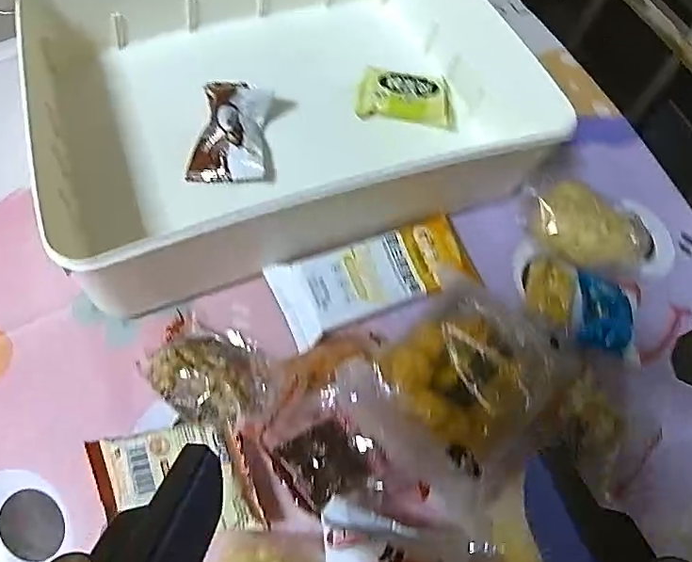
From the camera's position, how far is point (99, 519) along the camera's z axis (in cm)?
27.1

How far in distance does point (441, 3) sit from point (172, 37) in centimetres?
21.4

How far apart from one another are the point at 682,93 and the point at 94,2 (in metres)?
0.551

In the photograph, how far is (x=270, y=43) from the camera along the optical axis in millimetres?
436

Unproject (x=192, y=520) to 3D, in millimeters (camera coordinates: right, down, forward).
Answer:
(-28, 43, 96)

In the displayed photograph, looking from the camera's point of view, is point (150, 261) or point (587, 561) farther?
point (150, 261)

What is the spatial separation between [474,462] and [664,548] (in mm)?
170

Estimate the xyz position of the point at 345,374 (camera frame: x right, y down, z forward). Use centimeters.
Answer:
(-0.1, 4.8, 29.7)

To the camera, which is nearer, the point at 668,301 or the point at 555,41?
the point at 668,301

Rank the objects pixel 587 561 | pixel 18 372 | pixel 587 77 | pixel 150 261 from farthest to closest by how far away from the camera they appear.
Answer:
1. pixel 587 77
2. pixel 18 372
3. pixel 150 261
4. pixel 587 561

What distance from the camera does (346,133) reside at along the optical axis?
0.406m

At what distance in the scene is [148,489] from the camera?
0.269 m

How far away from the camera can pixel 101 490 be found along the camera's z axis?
0.265 metres

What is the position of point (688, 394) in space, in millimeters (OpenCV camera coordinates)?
(248, 80, 363)

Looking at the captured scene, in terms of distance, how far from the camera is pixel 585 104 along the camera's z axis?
0.475 metres

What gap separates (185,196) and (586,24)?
50.0cm

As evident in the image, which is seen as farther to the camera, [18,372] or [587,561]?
[18,372]

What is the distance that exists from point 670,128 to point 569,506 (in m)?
0.585

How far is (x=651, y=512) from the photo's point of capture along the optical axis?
32.0 cm

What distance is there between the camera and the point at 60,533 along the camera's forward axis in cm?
26.4

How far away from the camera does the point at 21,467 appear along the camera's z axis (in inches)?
10.80

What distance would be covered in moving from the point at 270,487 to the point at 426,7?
377mm

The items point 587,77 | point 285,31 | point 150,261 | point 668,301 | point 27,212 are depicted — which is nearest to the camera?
point 150,261
